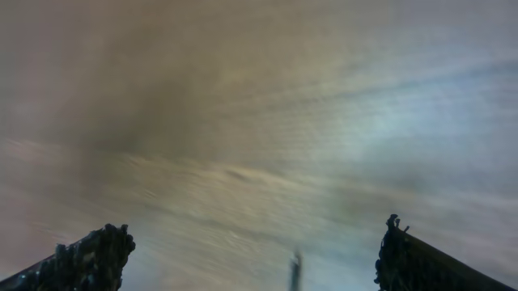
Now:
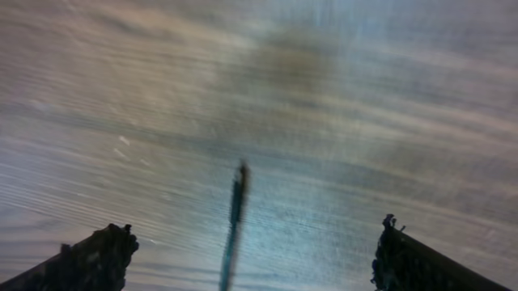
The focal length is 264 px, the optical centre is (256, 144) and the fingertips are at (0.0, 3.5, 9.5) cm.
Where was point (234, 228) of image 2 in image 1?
out of view
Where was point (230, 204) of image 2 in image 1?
[290, 278]
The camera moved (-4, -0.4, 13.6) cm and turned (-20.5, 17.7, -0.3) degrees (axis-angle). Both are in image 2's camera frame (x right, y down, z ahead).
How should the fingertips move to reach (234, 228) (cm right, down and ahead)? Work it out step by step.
In image 1: out of view, so can't triangulate
Depth by eye ≈ 18.6 cm
Right of the camera = (x - centre x) × depth / focal length = (234 - 256) × 18.6 / 264 = -1.6 cm
Down from the camera = (y - centre y) × depth / focal length = (228 - 144) × 18.6 / 264 = 5.9 cm
Offset = (right, down, depth) - fingertips = (-1.6, 5.9, 18.6) - (0.0, 3.5, 9.5) = (-1.6, 2.4, 9.1) cm
Between the fingers? no
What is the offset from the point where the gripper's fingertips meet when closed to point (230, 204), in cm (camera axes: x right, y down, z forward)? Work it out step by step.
In image 1: (290, 278)
Lens distortion: small
Without the rotation = (290, 278) rotated by (20.5, -17.7, 0.3) degrees = (207, 174)
Parallax in y = 174 - 204 = -30 px
Pixels from centre = 174 - 144 = 30 px
Depth = (focal length × move down - pixels from centre × move ahead) / parallax = (264 × (-0.4) - 30 × 13.6) / (-30) = (-105.6 - 408) / (-30) = -513.6 / (-30) = 17.1 cm
Right of the camera = (x - centre x) × depth / focal length = (230 - 256) × 17.1 / 264 = -1.7 cm
Down from the camera = (y - centre y) × depth / focal length = (204 - 144) × 17.1 / 264 = 3.9 cm
Offset = (right, down, depth) - fingertips = (-1.7, 3.9, 17.1) - (0.0, 3.5, 9.5) = (-1.7, 0.4, 7.6) cm
Between the fingers? no
